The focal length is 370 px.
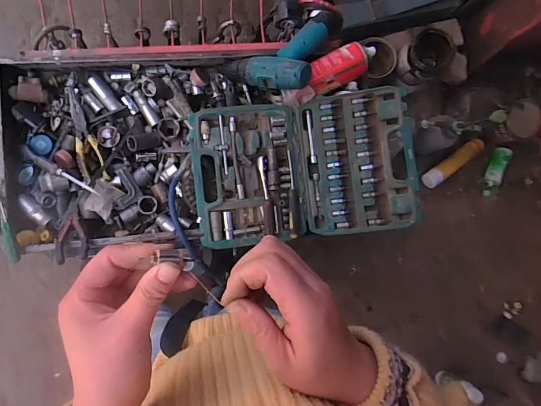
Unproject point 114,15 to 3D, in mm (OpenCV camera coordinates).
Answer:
(-592, -707, 1371)

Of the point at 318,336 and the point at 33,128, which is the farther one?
the point at 33,128

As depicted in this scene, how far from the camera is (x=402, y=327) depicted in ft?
5.114

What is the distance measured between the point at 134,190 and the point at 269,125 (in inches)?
11.00

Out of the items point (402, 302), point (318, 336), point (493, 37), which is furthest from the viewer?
point (402, 302)

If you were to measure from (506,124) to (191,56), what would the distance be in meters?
1.199

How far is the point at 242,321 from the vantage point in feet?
0.815

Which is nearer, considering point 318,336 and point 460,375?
point 318,336

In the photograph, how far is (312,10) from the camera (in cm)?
76.2

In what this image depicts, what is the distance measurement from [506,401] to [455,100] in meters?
1.283

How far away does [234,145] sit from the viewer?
2.210 feet

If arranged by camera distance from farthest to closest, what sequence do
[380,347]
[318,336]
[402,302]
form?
1. [402,302]
2. [380,347]
3. [318,336]

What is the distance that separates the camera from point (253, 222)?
675 millimetres

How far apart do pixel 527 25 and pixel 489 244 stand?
2.699ft

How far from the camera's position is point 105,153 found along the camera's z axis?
0.681 metres

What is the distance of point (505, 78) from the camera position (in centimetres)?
142.4

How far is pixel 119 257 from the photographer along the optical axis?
0.860 feet

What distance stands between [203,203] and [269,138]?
17.0 cm

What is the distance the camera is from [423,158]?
4.676 ft

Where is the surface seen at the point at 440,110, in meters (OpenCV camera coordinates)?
(0.625, -0.344, 1.438)

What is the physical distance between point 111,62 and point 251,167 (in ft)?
1.037

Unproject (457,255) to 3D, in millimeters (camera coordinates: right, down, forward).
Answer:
(746, 210, 1567)

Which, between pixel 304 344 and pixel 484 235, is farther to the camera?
pixel 484 235
